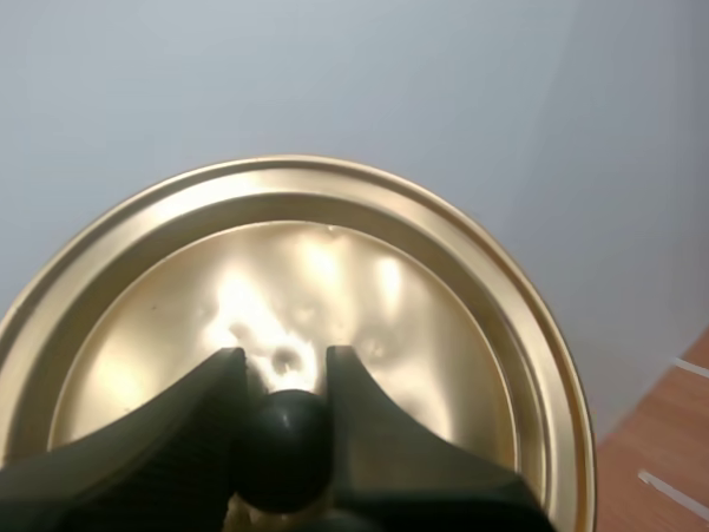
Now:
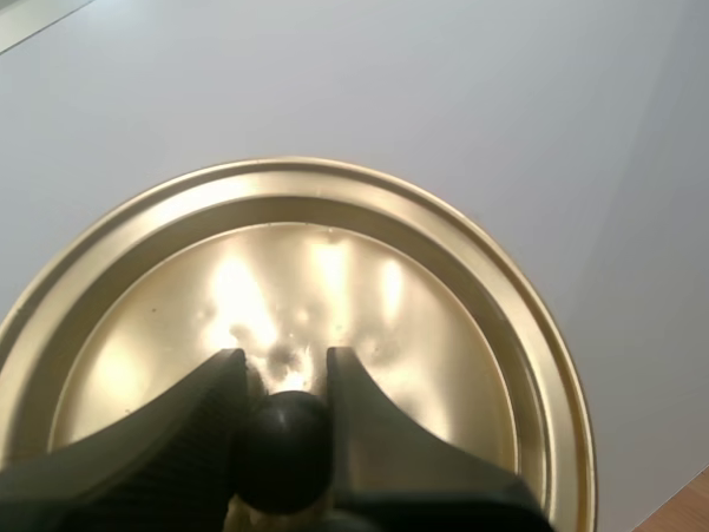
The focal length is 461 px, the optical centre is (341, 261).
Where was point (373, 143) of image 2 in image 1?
[279, 80]
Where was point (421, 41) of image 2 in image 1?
out of view
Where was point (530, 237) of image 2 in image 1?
[459, 192]
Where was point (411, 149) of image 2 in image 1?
[324, 89]
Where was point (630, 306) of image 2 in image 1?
[563, 264]
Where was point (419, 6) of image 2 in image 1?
out of view
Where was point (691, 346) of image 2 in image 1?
[622, 304]
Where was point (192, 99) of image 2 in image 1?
[47, 16]
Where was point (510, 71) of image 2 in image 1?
[432, 5]
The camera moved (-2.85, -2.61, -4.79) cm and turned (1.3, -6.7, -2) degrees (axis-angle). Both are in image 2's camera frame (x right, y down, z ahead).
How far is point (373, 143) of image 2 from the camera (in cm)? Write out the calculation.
Match in image 1: (279, 80)
Lens distortion: small
Without the rotation = (279, 80) rotated by (-1.3, 6.7, 2) degrees = (340, 92)
Shift in y = 92 − 143 = -51 px
Pixels from centre = 92 − 261 = -169 px
Depth = (focal length × move down − pixels from centre × move ahead) / shift = (461 × (-2.61) − (-169) × (-4.79)) / (-51) = (-1203.21 − 809.51) / (-51) = -2012.72 / (-51) = 39.5 cm
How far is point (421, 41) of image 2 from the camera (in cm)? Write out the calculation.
Match in image 1: out of view, so can't triangulate
Estimated depth ≈ 39.5 cm
